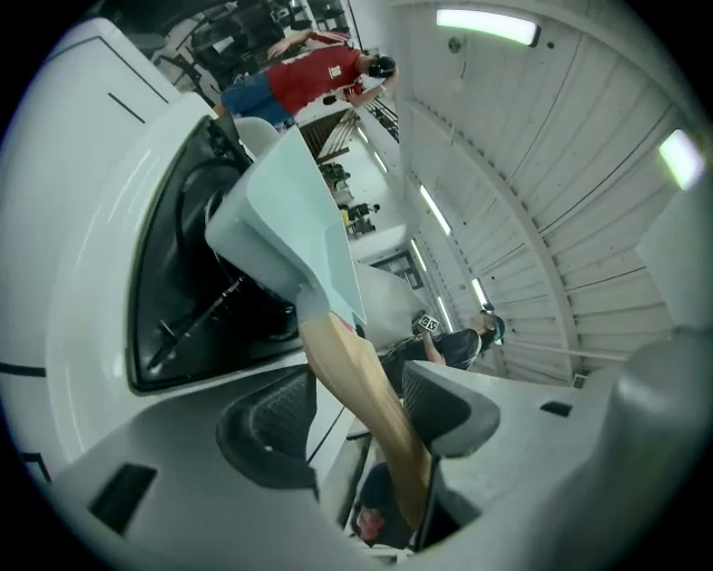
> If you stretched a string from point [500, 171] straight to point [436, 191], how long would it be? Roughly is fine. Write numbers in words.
six feet
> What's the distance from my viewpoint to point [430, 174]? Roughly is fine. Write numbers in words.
ten feet
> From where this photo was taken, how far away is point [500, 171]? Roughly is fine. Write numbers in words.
five feet
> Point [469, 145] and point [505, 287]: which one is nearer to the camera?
point [469, 145]
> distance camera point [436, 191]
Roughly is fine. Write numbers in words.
eleven feet
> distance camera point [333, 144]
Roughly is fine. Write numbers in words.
fifteen feet
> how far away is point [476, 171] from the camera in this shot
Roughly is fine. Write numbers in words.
six feet
